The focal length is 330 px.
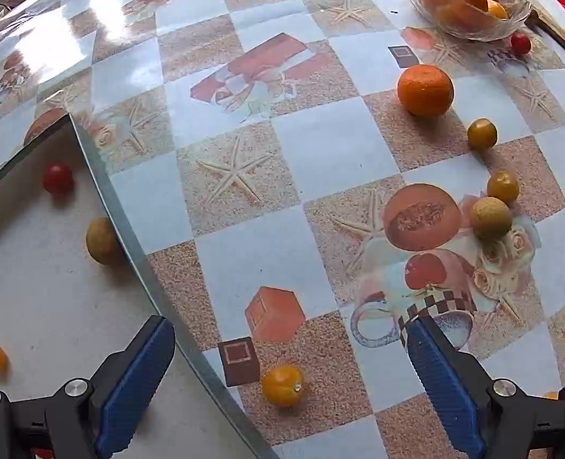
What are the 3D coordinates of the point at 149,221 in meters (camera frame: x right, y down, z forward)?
(-0.082, -0.005, 0.195)

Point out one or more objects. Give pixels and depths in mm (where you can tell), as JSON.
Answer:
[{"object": "tray", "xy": [159, 291]}, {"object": "tan fruit", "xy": [491, 217], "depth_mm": 165}, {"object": "red cherry tomato", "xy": [58, 178], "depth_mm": 189}, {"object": "brownish fruit", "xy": [103, 240], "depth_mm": 166}]

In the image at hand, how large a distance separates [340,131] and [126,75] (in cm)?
18.1

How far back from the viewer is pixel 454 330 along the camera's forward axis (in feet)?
0.552

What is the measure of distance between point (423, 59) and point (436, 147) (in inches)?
3.35

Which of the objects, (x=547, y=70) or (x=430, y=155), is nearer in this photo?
(x=430, y=155)

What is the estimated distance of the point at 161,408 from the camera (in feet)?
0.522

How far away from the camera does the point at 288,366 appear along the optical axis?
158 millimetres

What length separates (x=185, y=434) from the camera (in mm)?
155

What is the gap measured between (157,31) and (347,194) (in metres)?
0.224

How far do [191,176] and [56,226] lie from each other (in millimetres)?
107

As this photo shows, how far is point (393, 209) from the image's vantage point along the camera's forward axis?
190 mm

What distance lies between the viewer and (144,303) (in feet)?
0.582

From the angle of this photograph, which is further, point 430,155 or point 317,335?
point 430,155

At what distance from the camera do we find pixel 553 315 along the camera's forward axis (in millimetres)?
164

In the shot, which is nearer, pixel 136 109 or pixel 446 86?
pixel 446 86

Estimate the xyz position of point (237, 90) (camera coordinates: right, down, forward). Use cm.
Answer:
(-3.2, -9.8, 22.0)

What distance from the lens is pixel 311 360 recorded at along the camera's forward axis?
169mm
